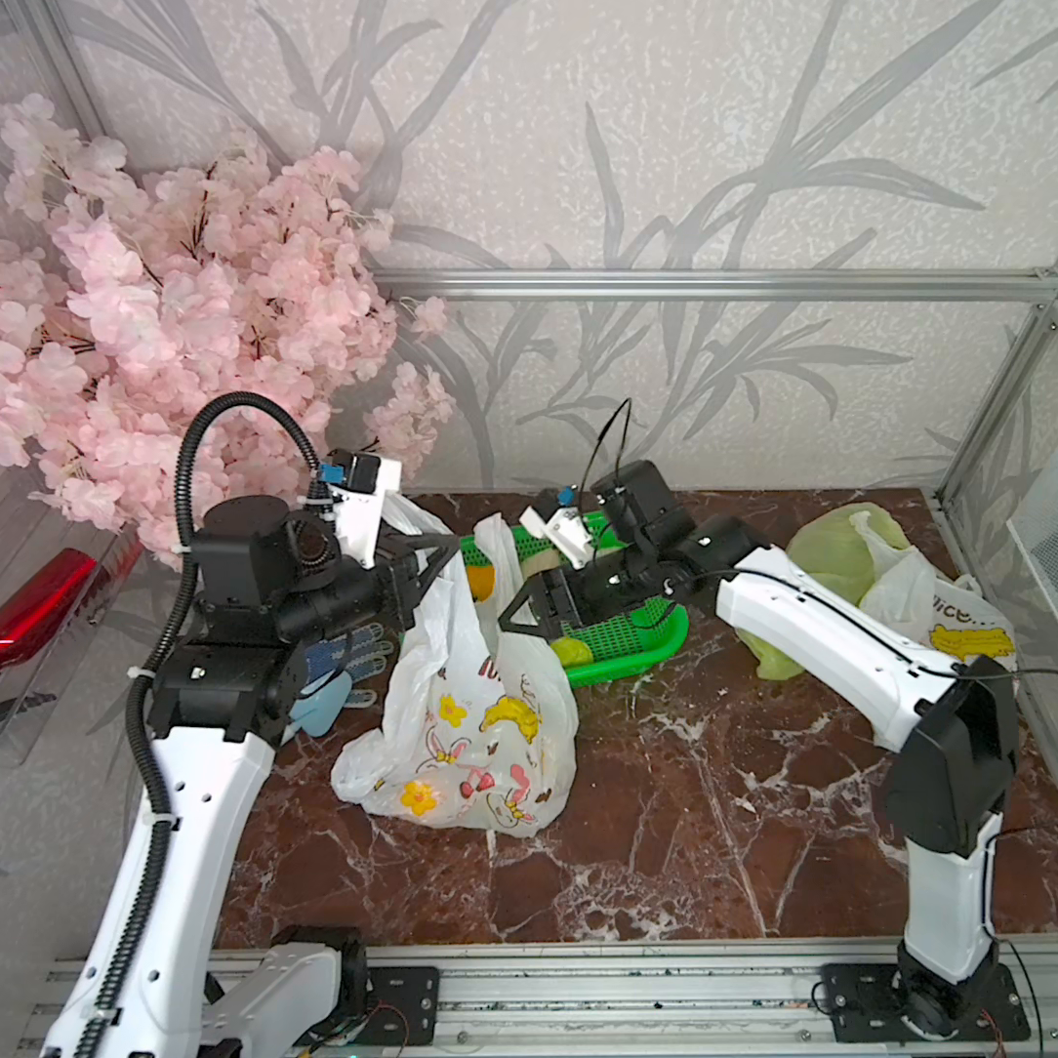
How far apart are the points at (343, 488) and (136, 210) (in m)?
0.412
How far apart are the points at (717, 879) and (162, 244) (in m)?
0.908
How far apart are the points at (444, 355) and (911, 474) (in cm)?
81.8
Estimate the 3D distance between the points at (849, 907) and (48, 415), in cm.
91.5
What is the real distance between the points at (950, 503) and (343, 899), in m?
1.131
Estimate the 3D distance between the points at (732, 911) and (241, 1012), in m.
0.521
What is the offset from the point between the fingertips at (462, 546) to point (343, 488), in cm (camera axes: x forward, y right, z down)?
-10.2, -7.7, -4.4
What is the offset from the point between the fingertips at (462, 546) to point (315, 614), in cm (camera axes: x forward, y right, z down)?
-11.1, -9.6, 5.4
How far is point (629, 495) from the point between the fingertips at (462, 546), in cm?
16.1
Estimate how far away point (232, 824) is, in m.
0.450
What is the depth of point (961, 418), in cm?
116.4
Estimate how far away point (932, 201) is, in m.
0.906
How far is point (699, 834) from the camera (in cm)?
86.9
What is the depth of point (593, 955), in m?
0.803
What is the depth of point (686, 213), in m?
0.919
